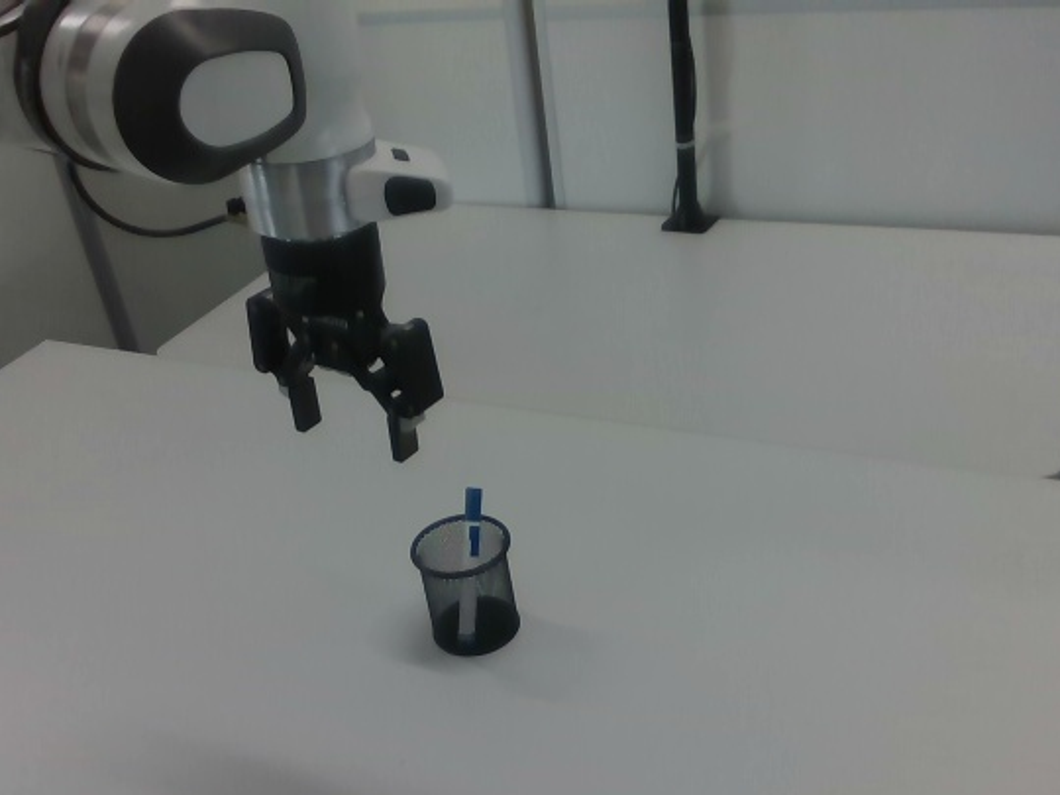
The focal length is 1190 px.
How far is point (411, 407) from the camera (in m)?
0.79
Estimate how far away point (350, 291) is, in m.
0.76
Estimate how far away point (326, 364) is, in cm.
81.6
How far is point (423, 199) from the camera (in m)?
0.74
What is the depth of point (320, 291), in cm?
75.4
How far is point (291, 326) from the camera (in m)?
0.82
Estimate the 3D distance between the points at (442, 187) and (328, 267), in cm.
8.7
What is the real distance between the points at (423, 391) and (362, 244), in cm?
10.5
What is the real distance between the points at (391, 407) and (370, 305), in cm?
7.0
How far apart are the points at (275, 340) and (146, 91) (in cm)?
26.2
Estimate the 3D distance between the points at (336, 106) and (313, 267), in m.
0.10
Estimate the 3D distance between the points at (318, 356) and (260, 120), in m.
0.20
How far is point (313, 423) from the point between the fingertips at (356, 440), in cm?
4.3
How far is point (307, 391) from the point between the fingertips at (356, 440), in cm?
5.2
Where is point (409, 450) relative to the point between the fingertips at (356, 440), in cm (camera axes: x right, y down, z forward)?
4.1, 0.8, -3.7
